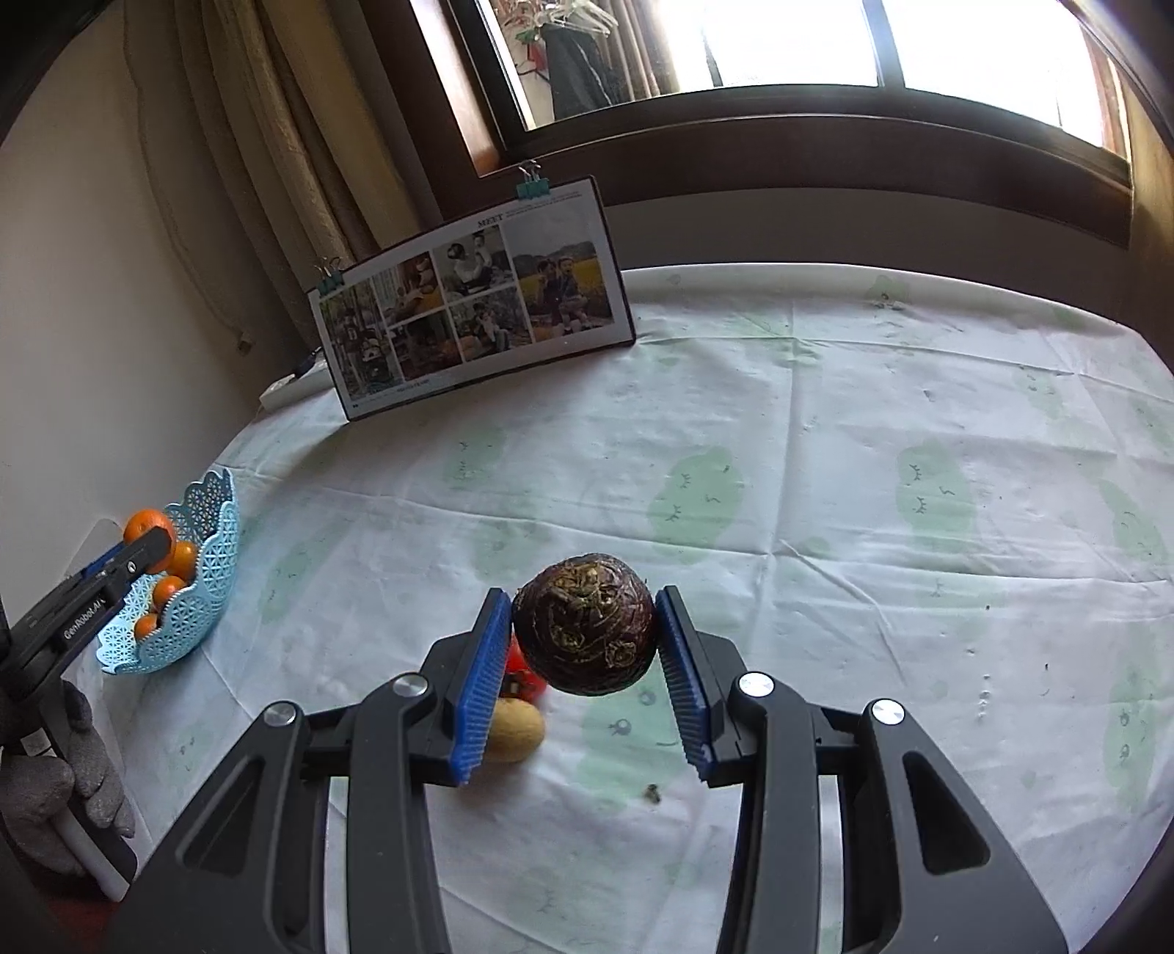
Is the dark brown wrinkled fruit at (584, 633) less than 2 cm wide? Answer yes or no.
No.
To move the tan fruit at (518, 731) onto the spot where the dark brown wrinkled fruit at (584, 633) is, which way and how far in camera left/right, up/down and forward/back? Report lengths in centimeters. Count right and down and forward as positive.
+2.3, -4.8, -3.0
